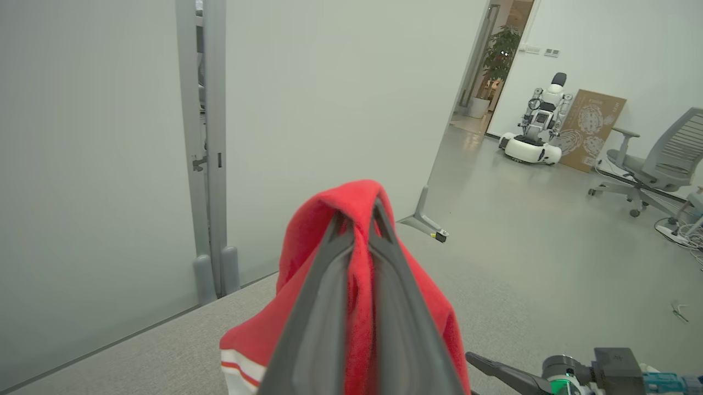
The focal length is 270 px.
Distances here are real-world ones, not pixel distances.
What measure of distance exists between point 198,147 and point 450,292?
57.0 cm

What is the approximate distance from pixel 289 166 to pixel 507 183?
1.903 meters

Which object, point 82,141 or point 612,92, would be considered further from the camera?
point 612,92

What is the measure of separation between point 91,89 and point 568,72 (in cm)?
347.2

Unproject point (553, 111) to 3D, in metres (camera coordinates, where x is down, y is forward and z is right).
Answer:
(-0.751, 2.517, 1.939)

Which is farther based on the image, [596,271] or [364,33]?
[596,271]

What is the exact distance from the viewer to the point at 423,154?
1.115m

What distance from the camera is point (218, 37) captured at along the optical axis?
0.466m

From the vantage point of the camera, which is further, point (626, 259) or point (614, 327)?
point (626, 259)

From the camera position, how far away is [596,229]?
63.57 inches

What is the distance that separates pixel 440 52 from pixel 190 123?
79.8 cm

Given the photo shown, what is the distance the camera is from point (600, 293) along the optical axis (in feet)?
3.592

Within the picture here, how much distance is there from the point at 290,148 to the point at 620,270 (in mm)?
1675

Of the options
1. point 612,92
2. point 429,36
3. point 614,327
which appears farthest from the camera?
point 612,92

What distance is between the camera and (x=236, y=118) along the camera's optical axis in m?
0.555

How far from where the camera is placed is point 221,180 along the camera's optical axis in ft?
1.930

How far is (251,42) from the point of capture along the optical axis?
1.660ft

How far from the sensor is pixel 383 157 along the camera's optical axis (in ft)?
3.110

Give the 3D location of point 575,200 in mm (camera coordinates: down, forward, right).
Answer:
(85, 1967, 1684)

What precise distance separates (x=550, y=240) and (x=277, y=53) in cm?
160.0

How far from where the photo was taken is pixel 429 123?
105.2cm

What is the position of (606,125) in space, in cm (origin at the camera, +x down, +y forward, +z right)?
(-58.6, 238.0, 234.8)

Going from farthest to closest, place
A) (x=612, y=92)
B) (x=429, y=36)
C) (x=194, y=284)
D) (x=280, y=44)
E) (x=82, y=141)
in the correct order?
(x=612, y=92) > (x=429, y=36) > (x=194, y=284) > (x=280, y=44) > (x=82, y=141)
